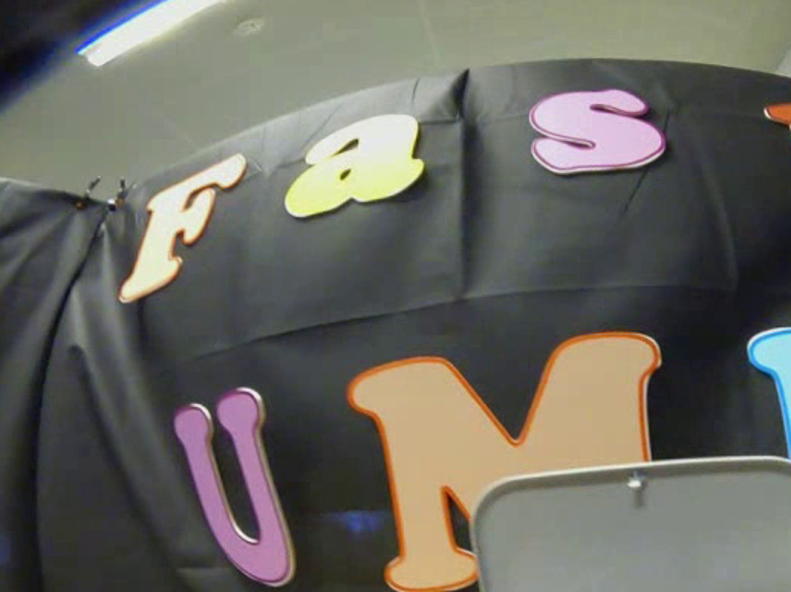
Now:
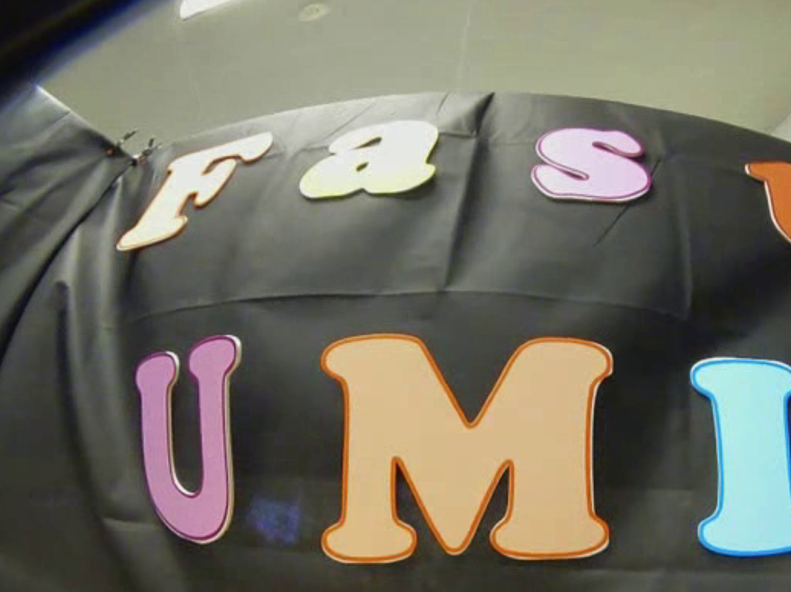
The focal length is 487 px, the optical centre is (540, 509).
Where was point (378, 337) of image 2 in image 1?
[402, 363]
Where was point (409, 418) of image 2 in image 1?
[450, 443]
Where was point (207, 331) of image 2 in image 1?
[227, 380]
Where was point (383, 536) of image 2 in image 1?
[445, 565]
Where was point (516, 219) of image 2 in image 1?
[525, 205]
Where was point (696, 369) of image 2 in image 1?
[753, 345]
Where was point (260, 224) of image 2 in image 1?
[256, 253]
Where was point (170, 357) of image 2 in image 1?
[200, 410]
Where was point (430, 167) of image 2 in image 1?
[418, 162]
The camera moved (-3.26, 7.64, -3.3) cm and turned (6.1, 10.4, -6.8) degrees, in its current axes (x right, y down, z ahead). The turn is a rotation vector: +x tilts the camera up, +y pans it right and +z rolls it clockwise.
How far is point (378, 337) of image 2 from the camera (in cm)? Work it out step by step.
In image 1: (402, 363)
Lens distortion: too large to triangulate
Estimated depth ≈ 52.6 cm
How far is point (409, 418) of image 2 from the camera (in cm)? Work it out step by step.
In image 1: (450, 443)
Lens distortion: too large to triangulate
Estimated depth ≈ 54.6 cm
